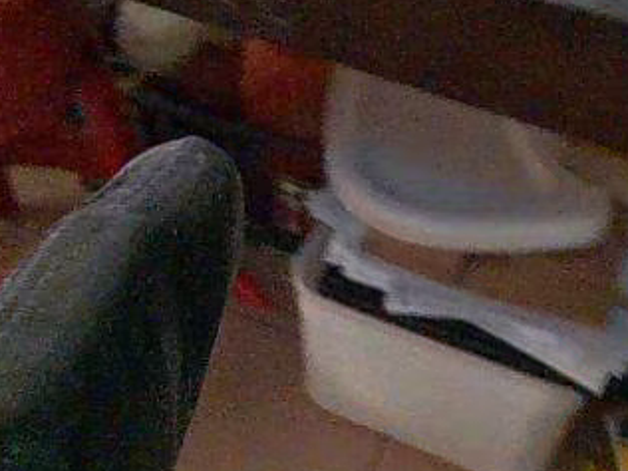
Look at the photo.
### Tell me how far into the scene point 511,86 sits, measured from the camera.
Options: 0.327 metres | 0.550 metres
0.327 metres

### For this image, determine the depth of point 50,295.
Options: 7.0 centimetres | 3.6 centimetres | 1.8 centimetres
7.0 centimetres

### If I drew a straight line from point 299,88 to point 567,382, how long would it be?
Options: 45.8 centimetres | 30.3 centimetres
45.8 centimetres

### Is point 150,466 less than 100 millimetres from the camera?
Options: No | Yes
Yes

